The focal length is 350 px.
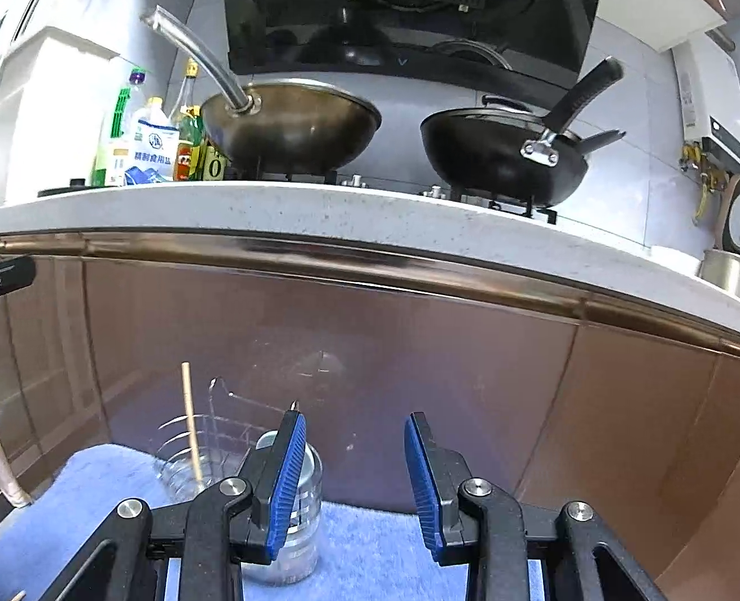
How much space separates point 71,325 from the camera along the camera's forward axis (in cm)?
33.5

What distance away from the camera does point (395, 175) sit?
2.710ft

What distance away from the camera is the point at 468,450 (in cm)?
33.7

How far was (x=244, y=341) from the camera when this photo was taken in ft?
1.058

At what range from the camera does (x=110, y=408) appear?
0.359m

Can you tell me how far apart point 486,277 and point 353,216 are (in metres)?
0.127

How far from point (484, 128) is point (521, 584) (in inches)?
21.03

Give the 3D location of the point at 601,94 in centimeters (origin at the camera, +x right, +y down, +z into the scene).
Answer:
(67.3, -61.5, 71.1)

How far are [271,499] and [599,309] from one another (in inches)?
13.59

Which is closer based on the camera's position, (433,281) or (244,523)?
(244,523)

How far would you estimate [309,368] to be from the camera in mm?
325

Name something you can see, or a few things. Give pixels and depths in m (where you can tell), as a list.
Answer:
- wire rack (210,443)
- blue mat (375,584): 0.248 m
- jar (299,516)

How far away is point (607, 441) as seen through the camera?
32.9 centimetres

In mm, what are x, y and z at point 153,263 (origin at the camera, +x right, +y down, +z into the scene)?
(-223, -43, 309)

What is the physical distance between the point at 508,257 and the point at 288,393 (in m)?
0.245

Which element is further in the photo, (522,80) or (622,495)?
(522,80)

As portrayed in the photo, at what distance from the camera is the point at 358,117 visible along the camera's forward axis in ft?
1.636

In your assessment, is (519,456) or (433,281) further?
(519,456)
